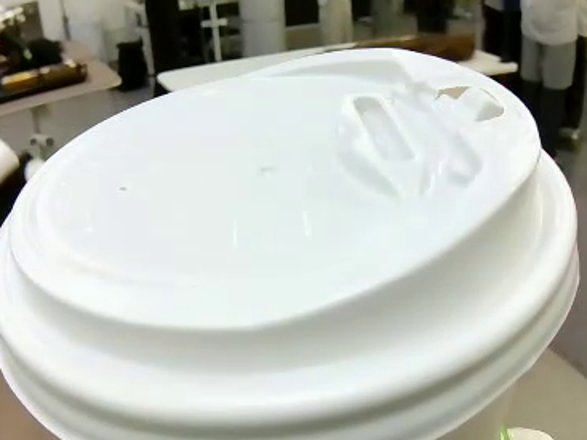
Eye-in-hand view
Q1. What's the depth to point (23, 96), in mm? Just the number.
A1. 1900

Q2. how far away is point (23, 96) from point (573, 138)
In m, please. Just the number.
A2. 3.075

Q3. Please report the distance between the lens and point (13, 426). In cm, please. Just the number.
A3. 63.6

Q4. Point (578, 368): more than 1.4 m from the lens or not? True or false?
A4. true

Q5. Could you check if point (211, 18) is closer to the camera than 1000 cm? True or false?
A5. true

